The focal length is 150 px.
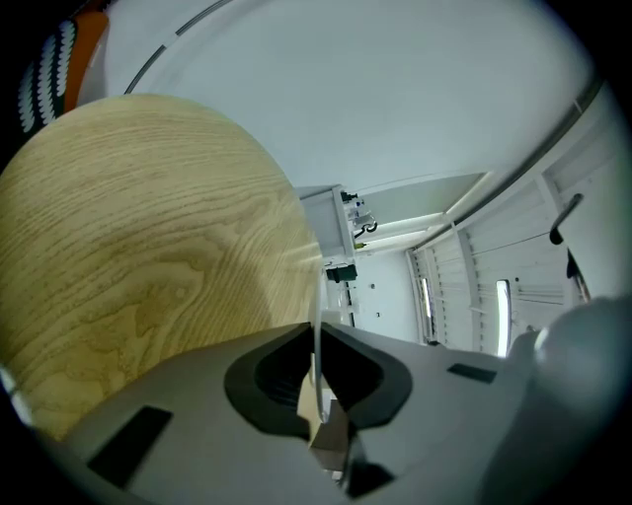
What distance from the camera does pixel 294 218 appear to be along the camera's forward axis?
0.349 metres

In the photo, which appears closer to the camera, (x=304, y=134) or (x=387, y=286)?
(x=304, y=134)

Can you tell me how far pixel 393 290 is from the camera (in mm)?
4425

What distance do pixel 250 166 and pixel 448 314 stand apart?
187.75 inches

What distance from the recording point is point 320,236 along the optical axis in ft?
3.179

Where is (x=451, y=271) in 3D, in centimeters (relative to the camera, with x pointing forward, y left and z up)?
(267.0, -307.5, -42.9)

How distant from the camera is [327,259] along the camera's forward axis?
1047 millimetres

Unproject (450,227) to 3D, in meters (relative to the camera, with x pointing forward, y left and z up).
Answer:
(2.283, -2.612, 0.497)

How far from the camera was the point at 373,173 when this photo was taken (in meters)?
0.874

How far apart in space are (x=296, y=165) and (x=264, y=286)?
756 mm

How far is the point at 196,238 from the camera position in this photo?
117 mm

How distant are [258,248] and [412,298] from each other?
5.407 m

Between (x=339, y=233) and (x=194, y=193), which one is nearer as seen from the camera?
(x=194, y=193)

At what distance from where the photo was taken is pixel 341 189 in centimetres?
97.9

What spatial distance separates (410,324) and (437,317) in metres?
1.120

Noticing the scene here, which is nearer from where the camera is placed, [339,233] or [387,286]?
[339,233]

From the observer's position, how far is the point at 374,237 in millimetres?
2707

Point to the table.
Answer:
[137, 265]
